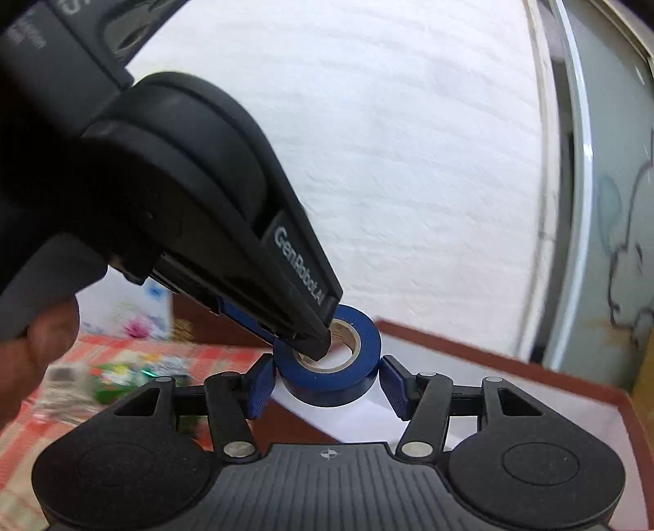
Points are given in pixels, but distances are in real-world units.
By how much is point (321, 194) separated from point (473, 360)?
1.024 ft

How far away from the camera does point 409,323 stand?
49.9 centimetres

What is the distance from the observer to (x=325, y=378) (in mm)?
114

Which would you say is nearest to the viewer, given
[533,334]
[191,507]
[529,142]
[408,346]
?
[191,507]

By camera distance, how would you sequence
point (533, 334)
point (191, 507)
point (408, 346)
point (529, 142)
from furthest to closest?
point (533, 334)
point (529, 142)
point (408, 346)
point (191, 507)

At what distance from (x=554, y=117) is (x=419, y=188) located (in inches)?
15.33

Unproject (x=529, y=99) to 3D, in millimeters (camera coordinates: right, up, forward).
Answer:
(414, 394, 441)

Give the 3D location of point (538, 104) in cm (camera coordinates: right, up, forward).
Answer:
(44.4, 39.2, 44.5)

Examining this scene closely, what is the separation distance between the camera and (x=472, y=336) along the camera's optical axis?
525mm

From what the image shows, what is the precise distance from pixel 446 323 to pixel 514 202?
26.6cm

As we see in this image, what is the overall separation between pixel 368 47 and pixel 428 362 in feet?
1.60

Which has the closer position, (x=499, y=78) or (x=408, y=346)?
(x=408, y=346)

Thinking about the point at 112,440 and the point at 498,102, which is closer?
the point at 112,440

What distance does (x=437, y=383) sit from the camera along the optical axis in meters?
0.09

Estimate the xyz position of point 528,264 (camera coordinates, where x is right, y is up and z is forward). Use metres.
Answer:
(0.393, 0.047, 0.512)

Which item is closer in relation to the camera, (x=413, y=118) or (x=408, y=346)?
(x=408, y=346)

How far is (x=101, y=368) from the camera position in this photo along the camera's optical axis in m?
0.27

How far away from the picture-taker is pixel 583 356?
0.58 metres

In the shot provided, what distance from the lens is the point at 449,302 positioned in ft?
1.65

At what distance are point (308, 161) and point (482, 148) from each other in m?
0.31

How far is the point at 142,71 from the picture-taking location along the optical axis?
0.34 metres

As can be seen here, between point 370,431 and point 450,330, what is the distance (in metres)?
0.30

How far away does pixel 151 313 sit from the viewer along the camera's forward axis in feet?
1.34
